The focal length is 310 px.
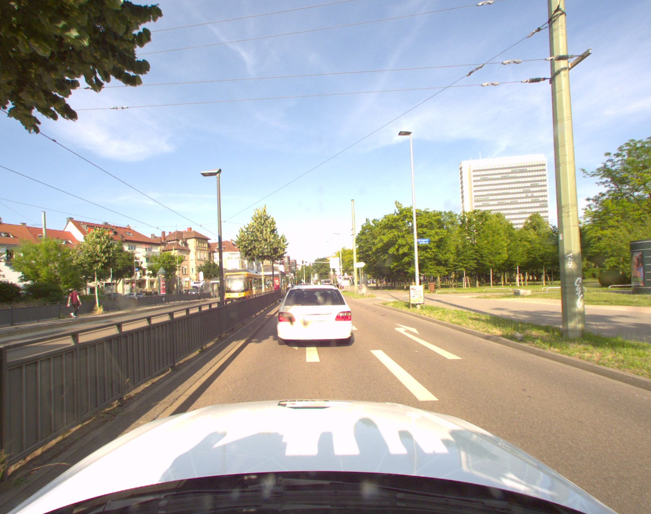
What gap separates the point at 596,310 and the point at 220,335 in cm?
1266

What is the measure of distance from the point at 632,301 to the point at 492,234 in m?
24.0

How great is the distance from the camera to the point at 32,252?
1167 inches

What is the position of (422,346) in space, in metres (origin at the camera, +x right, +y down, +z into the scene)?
(2.20, 2.04, 7.27)

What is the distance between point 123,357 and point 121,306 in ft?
75.6

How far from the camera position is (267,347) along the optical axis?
714 cm

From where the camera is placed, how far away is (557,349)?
21.2 ft

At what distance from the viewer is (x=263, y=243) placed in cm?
1908

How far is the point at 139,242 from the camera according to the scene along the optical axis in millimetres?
70097

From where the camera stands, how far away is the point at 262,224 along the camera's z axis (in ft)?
64.6

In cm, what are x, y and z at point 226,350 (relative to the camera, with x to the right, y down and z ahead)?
(-212, 196, 637)

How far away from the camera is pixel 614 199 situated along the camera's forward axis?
29.9 meters

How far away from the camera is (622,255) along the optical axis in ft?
83.6

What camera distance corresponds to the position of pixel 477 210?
1538 inches

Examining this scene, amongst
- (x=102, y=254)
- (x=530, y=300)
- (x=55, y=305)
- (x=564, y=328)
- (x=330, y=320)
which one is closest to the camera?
(x=330, y=320)

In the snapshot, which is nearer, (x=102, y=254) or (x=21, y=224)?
(x=102, y=254)

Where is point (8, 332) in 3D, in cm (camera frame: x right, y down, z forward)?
(-1192, 278, 1060)

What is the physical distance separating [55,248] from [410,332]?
38768 millimetres

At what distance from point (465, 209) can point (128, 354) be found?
135 feet

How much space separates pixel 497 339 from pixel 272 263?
1736 cm

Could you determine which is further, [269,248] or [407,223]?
[407,223]

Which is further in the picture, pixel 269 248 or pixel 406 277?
pixel 406 277

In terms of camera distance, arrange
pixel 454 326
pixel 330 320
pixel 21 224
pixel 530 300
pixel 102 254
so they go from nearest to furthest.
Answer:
pixel 330 320
pixel 454 326
pixel 530 300
pixel 102 254
pixel 21 224
